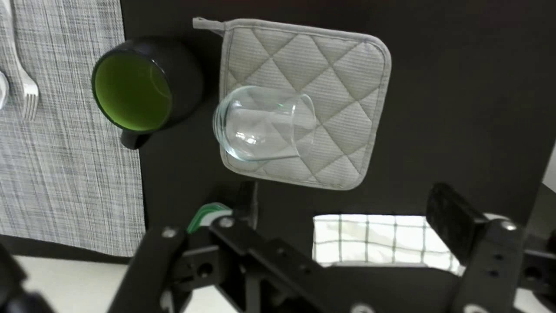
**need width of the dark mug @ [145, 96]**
Just about 0.118 meters.

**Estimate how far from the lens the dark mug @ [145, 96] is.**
Roughly 0.377 meters.

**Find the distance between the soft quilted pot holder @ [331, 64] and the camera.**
Depth: 0.388 meters.

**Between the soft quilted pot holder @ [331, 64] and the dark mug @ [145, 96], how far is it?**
Just about 0.225 meters.

